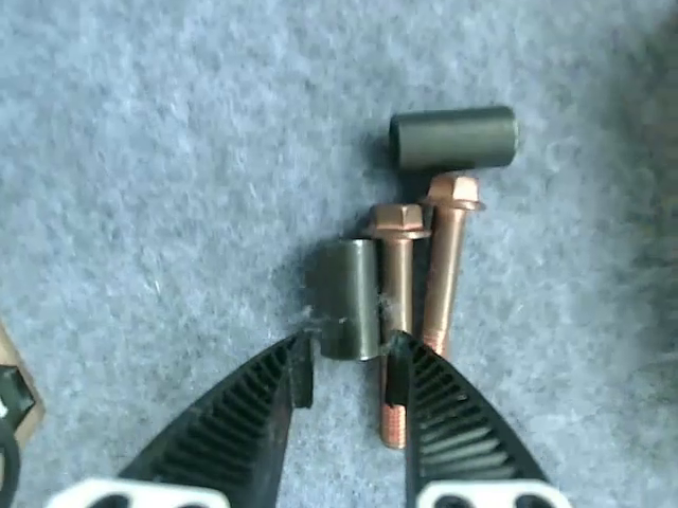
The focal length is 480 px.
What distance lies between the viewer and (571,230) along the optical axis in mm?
152

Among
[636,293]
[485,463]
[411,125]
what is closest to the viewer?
[485,463]

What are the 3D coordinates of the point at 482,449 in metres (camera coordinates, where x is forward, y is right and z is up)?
(0.083, 0.023, -0.034)

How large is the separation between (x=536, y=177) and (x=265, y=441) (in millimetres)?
112

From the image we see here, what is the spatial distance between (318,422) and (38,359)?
0.286 ft

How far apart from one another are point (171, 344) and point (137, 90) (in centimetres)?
7.7

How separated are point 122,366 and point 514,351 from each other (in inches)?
4.81

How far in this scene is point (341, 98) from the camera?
5.73 inches

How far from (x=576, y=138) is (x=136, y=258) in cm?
14.1

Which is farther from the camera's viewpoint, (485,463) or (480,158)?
(480,158)

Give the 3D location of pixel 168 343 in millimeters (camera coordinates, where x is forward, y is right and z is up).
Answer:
(147, -56, -27)

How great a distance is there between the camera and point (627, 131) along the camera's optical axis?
15.1cm

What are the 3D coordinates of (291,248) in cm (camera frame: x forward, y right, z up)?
(14.7, -1.8, 0.2)

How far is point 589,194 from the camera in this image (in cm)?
15.1

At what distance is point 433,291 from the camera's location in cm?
14.3

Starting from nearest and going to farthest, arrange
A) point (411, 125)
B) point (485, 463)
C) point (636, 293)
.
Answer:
point (485, 463)
point (411, 125)
point (636, 293)

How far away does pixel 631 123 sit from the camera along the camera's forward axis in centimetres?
15.1

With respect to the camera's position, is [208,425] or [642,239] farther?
[642,239]

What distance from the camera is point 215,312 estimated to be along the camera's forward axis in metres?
0.15

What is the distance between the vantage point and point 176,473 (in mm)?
77

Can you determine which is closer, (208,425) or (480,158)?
(208,425)

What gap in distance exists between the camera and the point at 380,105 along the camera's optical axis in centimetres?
14.6

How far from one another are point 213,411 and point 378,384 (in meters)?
0.07
